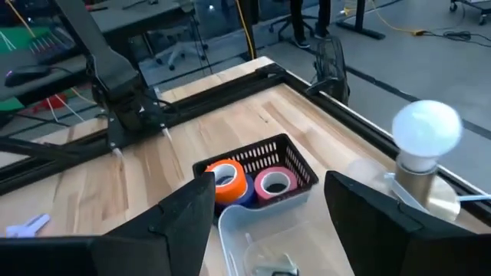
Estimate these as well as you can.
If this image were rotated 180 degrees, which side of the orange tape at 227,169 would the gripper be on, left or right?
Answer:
left
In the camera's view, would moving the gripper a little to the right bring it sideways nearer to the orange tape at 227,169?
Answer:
no
